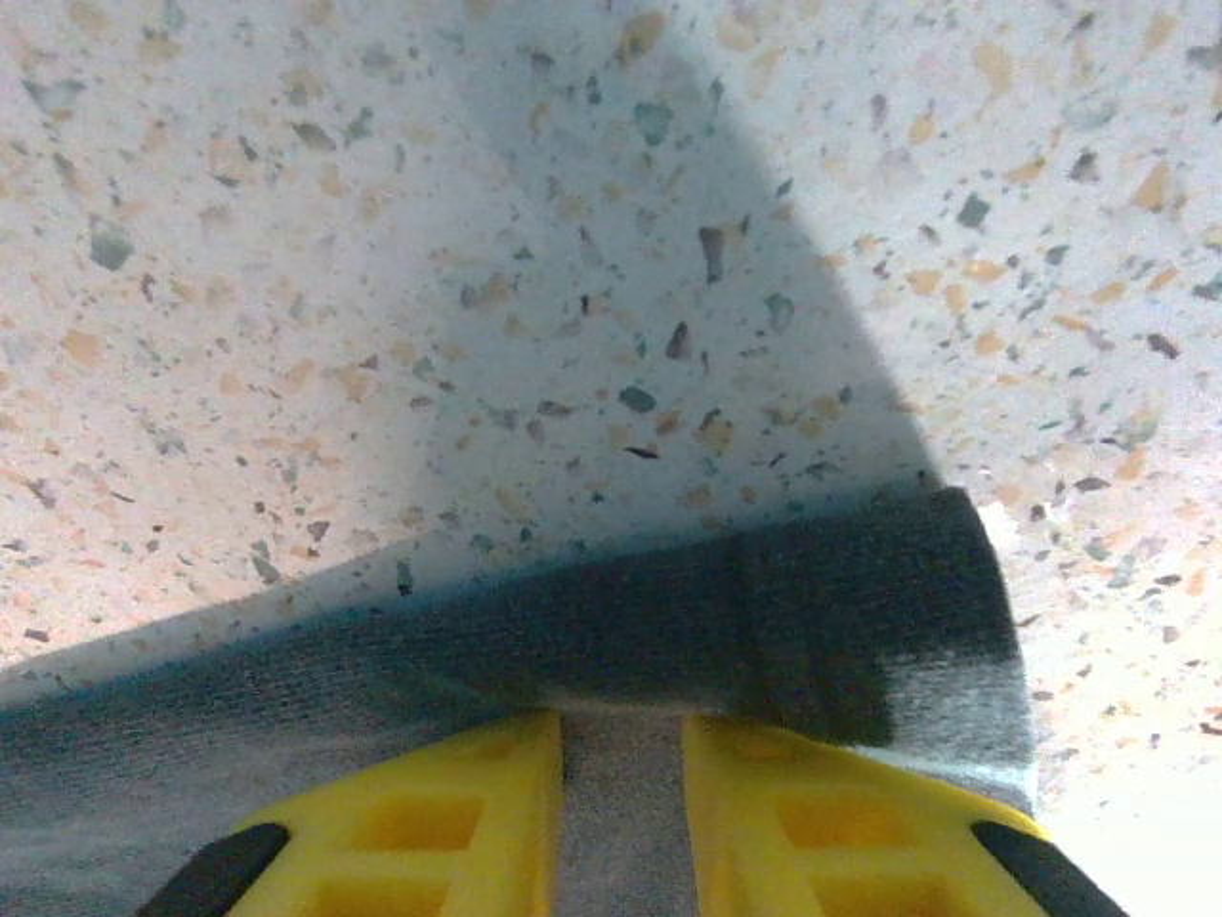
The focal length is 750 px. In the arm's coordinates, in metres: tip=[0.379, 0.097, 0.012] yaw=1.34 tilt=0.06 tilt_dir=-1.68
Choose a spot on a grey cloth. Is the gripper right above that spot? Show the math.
Grey cloth: pixel (860, 631)
Spot straight below the gripper: (625, 741)
Offset right in the image ~ 0.024 m
Offset up in the image ~ 0.024 m
Image right, in the arm's axes = (cos(yaw), sin(yaw)) = (cos(1.34), sin(1.34)) = (0.229, 0.973)
Image up, in the arm's axes = (-sin(yaw), cos(yaw)) = (-0.973, 0.229)
Move = offset right * image right + offset up * image up = 0.024 * (0.229, 0.973) + 0.024 * (-0.973, 0.229) = (-0.018, 0.029) m
Goal = tip + move = (0.379, 0.097) + (-0.018, 0.029) = (0.361, 0.126) m
Distance to move = sqrt((-0.018)**2 + 0.029**2) = 0.034 m
Lined up (within 0.02 m)? 0.034 >= 0.02, so no
